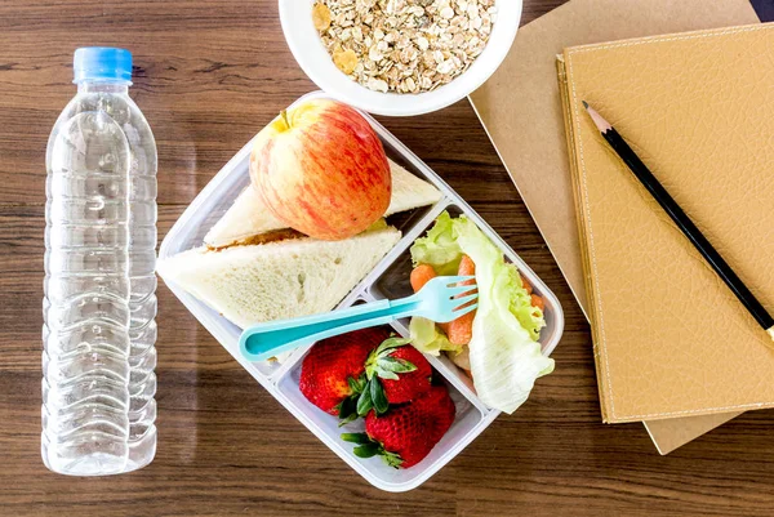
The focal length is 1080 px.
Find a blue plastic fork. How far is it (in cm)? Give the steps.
Location: (360, 317)
Edges: (239, 346), (476, 294)
Span in pixels = sqrt((476 - 239)**2 + (346 - 294)**2) = 243 px
Actual span ~ 12.2 cm
Depth = focal length * actual span / span in pixels = 1080 * 12.2 / 243 = 54.2 cm
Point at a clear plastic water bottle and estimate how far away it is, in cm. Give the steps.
Location: (99, 276)
Edges: (96, 473), (103, 48)
Span in pixels = sqrt((103 - 96)**2 + (473 - 48)**2) = 425 px
Actual span ~ 24.1 cm
Depth = focal length * actual span / span in pixels = 1080 * 24.1 / 425 = 61.2 cm
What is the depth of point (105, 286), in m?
0.614
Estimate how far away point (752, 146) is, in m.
0.577
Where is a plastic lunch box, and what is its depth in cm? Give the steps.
Location: (364, 293)
Edges: (201, 192), (492, 420)
Span in pixels = sqrt((492 - 201)**2 + (420 - 192)**2) = 370 px
Actual span ~ 19.9 cm
Depth = focal length * actual span / span in pixels = 1080 * 19.9 / 370 = 58.1 cm
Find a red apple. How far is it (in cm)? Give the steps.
Location: (321, 170)
Edges: (271, 123), (376, 219)
Span in pixels = sqrt((376 - 271)**2 + (219 - 123)**2) = 142 px
Actual span ~ 6.9 cm
Depth = focal length * actual span / span in pixels = 1080 * 6.9 / 142 = 52.5 cm
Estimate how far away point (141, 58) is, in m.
0.596
